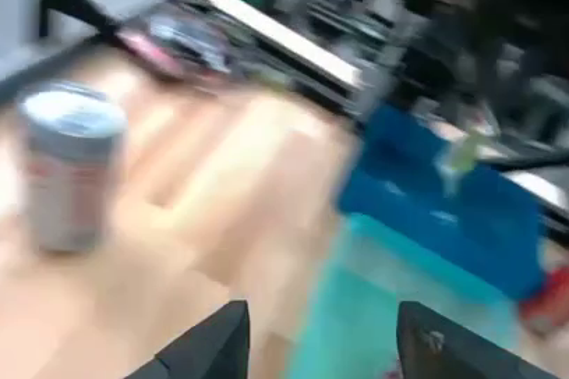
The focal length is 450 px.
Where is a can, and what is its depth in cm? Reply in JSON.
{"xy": [76, 123], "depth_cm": 29.1}
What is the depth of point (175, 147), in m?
0.50
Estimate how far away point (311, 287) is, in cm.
45.2
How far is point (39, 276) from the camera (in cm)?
34.9
